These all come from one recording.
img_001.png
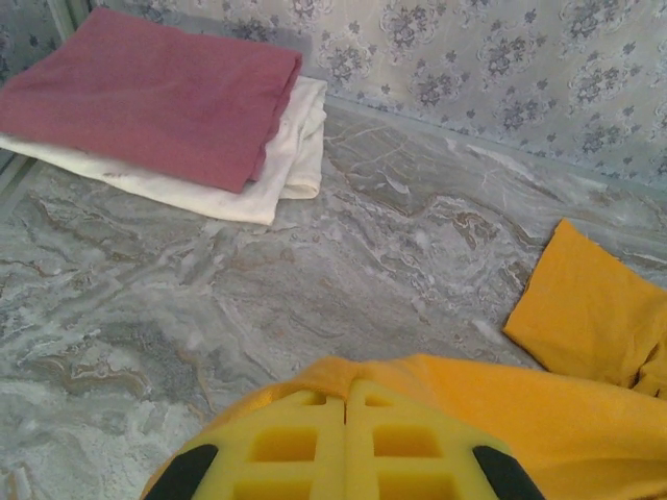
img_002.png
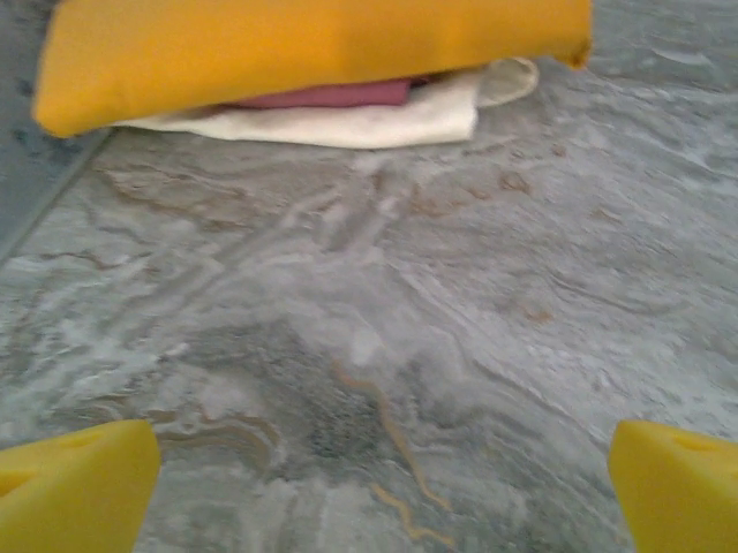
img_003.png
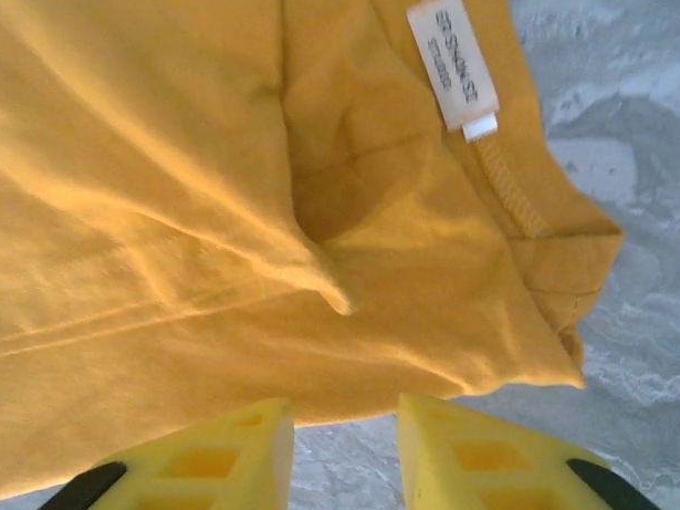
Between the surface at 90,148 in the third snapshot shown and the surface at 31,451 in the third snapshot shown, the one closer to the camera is the surface at 90,148 in the third snapshot shown.
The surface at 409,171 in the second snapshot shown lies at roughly 0.226 m from the camera.
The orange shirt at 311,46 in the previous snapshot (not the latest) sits 0.208 m from the camera.
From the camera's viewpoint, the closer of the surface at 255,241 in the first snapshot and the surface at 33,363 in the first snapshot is the surface at 33,363 in the first snapshot.
